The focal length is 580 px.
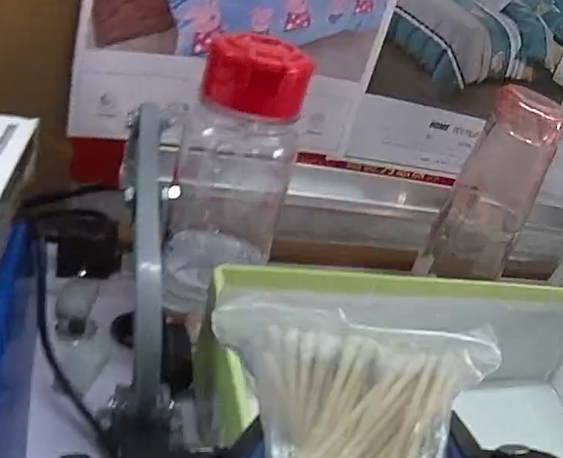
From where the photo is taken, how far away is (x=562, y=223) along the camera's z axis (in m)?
0.455

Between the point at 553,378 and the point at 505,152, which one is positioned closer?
the point at 505,152

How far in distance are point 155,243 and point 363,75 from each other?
8.76 inches

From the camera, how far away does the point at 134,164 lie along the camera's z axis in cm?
30.4

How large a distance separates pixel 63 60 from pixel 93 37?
0.033 metres

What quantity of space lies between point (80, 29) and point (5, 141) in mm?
97

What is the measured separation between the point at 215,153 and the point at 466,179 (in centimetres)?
17.2

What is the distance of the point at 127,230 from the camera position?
410 millimetres

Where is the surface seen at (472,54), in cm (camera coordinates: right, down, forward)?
(14.7, -14.2, 42.6)

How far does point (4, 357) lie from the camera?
23.4cm

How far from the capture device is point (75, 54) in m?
0.346

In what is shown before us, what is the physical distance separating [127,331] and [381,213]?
194mm

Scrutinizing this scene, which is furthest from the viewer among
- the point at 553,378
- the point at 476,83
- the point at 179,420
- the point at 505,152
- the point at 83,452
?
the point at 476,83

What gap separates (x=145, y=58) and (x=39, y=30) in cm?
7.8

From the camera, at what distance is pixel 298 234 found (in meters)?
0.406

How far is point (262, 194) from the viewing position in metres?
0.317

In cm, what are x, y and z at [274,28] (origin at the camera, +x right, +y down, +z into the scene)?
(-0.7, -13.6, 37.4)

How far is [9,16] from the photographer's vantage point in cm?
33.5

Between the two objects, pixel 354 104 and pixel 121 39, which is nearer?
pixel 121 39

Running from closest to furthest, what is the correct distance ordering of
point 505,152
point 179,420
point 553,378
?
point 179,420
point 505,152
point 553,378

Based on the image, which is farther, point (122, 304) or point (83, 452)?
point (122, 304)

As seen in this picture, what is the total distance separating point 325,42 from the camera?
0.389 metres

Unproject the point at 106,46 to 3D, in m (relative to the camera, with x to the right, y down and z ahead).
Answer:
(-0.115, -0.118, 0.348)
